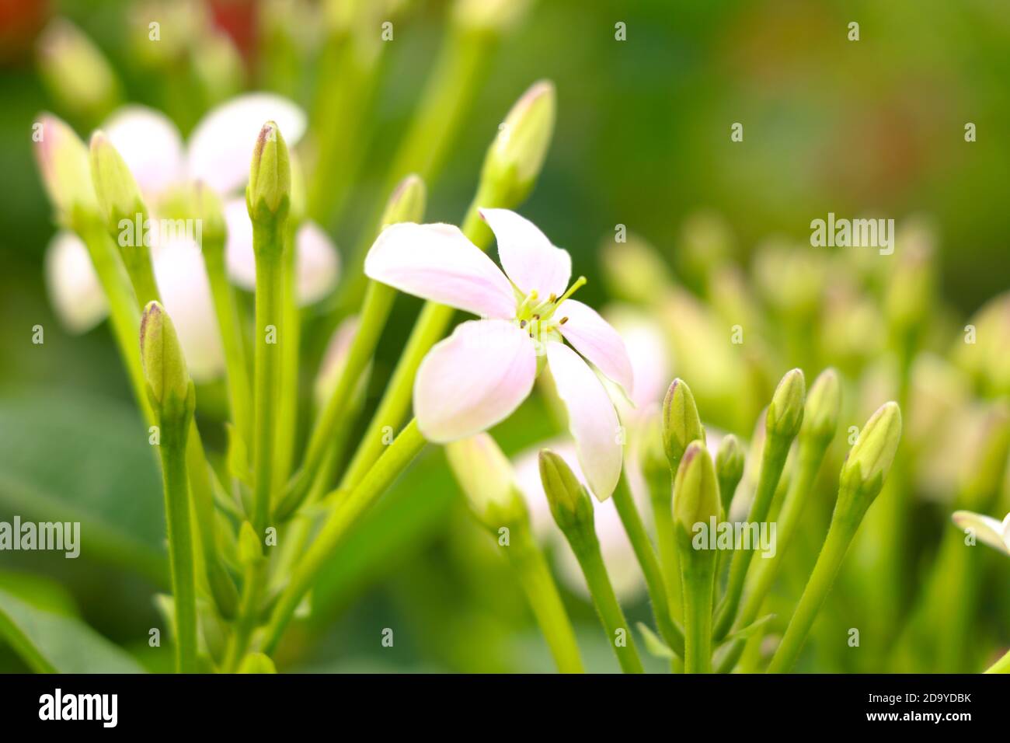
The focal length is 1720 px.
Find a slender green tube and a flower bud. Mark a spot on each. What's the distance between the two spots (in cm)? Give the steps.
Slender green tube: pixel (266, 365), depth: about 17.0 cm
Flower bud: pixel (521, 144), depth: about 19.1 cm
Difference in the image plane: about 3.5 cm
Depth difference = 19.1 - 17.0 = 2.1 cm
Total distance = sqrt(difference in the image plane^2 + depth difference^2) = sqrt(3.5^2 + 2.1^2) = 4.1 cm
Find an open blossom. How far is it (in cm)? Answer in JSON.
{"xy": [508, 335], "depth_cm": 15.6}
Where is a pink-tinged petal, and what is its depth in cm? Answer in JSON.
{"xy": [588, 420], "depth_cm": 15.5}
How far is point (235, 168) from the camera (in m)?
0.21
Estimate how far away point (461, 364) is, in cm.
15.1
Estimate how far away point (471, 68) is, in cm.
25.5
